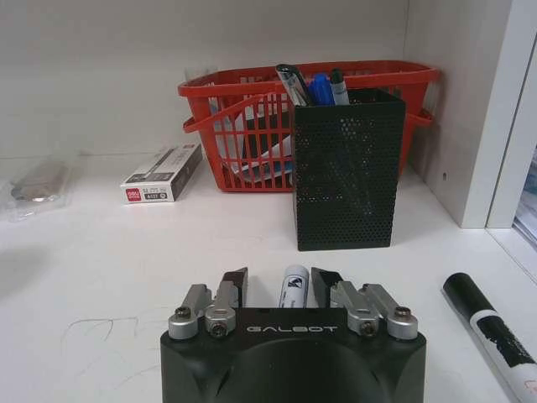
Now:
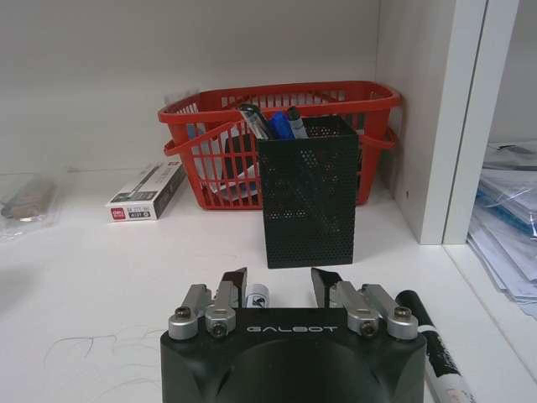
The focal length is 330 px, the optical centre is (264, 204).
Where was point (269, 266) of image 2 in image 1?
[300, 248]
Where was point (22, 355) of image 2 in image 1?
[36, 337]
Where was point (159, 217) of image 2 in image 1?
[176, 199]
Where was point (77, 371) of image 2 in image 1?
[97, 355]
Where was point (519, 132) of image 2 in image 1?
out of view
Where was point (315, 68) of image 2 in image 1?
[339, 46]
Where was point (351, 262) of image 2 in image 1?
[388, 245]
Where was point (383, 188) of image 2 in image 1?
[413, 172]
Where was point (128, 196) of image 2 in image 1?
[144, 176]
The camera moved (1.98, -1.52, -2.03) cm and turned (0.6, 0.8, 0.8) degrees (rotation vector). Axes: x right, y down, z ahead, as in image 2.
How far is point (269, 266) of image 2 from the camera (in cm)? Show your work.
Same point in image 1: (300, 248)
Lens distortion: small
Without the rotation = (300, 248) rotated by (-0.6, -0.8, -0.8) degrees = (296, 251)
Disparity in x = 296 - 269 = 27 px
Pixels from centre = 296 - 264 = 32 px
Depth = (focal length * move right - pixels from centre * move ahead) / disparity = (330 * 1.98 - 32 * (-2.03)) / 27 = (653.4 - (-64.96)) / 27 = 718.36 / 27 = 26.6 cm
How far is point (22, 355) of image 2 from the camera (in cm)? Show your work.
Same point in image 1: (36, 337)
Lens distortion: small
Without the rotation = (36, 337) rotated by (-0.6, -0.8, -0.8) degrees = (30, 346)
Disparity in y = 346 - 355 = -9 px, too small to triangulate
Estimated depth: about 21.5 cm
